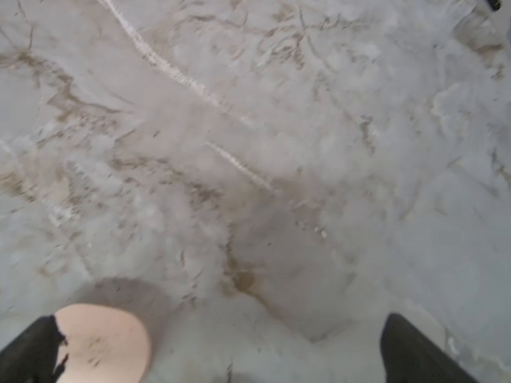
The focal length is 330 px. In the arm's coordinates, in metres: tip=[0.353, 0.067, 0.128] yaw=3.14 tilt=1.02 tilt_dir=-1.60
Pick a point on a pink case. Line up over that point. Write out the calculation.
Pink case: pixel (104, 355)
Going straight down, the gripper lands at: (212, 348)
Offset right in the picture ≈ -0.056 m
Offset up in the picture ≈ -0.003 m
Picture right, in the arm's axes = (cos(yaw), sin(yaw)) = (cos(3.14), sin(3.14)) = (-1.000, 0.002)
Picture up, in the arm's axes = (-sin(yaw), cos(yaw)) = (-0.002, -1.000)
Move = offset right × picture right + offset up × picture up = -0.056 × (-1.000, 0.002) + (-0.003) × (-0.002, -1.000) = (0.056, 0.003) m
Goal = tip + move = (0.353, 0.067) + (0.056, 0.003) = (0.409, 0.070) m
Length of the move = √(0.056² + 0.003²) = 0.056 m
Lined up before the move (within 0.02 m)? 0.056 ≥ 0.02, so no
